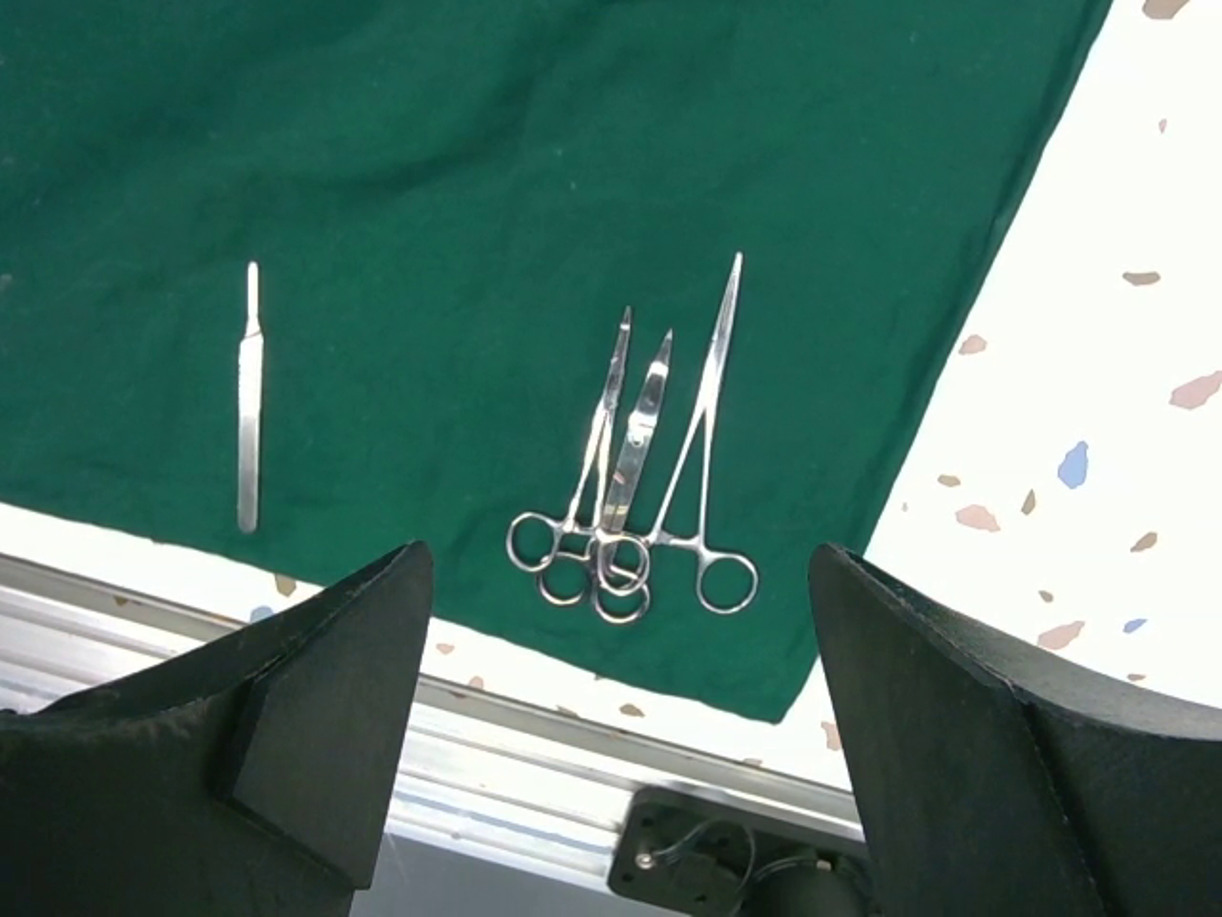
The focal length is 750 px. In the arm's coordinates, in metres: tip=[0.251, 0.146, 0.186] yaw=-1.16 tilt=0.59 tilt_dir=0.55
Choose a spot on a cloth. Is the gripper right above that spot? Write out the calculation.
Cloth: at (455, 182)
Spot straight below the gripper: (661, 394)
Offset right in the image: about -0.081 m
Offset up in the image: about 0.083 m
Image right, in the arm's axes = (cos(yaw), sin(yaw)) = (cos(-1.16), sin(-1.16)) = (0.399, -0.917)
Image up, in the arm's axes = (-sin(yaw), cos(yaw)) = (0.917, 0.399)
Move = offset right * image right + offset up * image up = -0.081 * (0.399, -0.917) + 0.083 * (0.917, 0.399) = (0.044, 0.107) m
Target = tip + move = (0.251, 0.146) + (0.044, 0.107) = (0.295, 0.253) m
Length of the move = sqrt(0.044^2 + 0.107^2) = 0.116 m
Lined up (within 0.02 m)? 0.116 >= 0.02, so no
